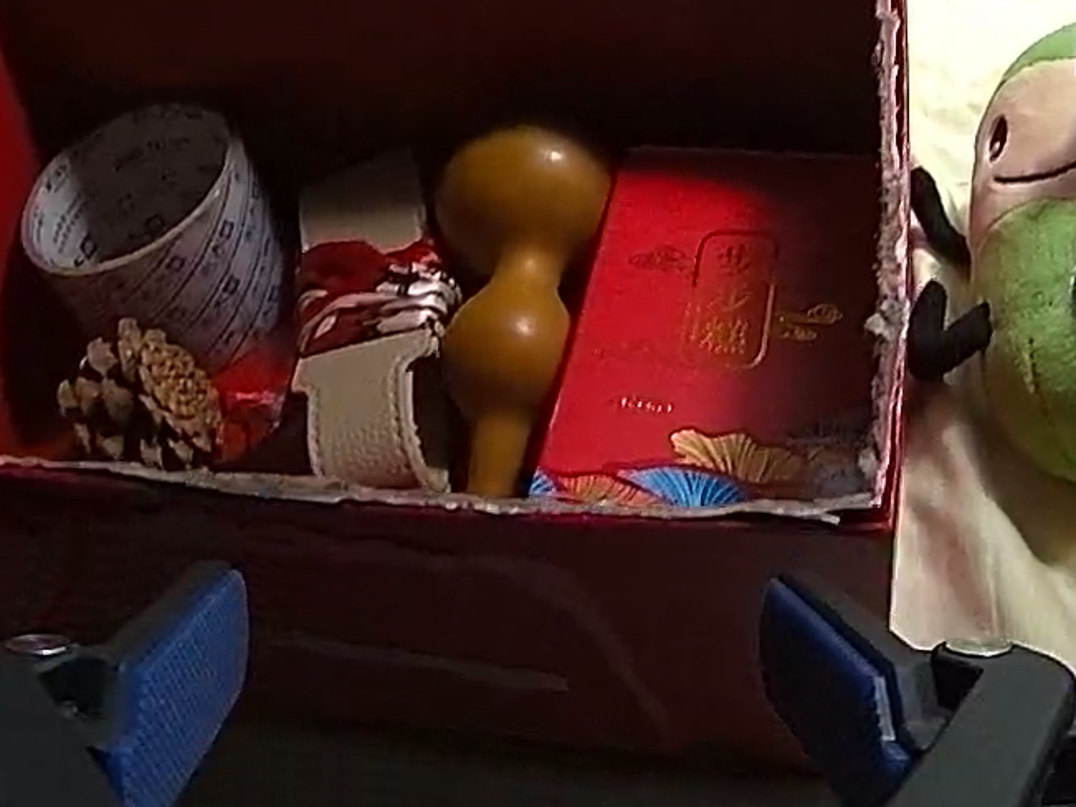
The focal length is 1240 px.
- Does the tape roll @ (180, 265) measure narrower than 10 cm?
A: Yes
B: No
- A
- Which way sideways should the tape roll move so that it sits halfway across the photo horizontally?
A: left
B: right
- B
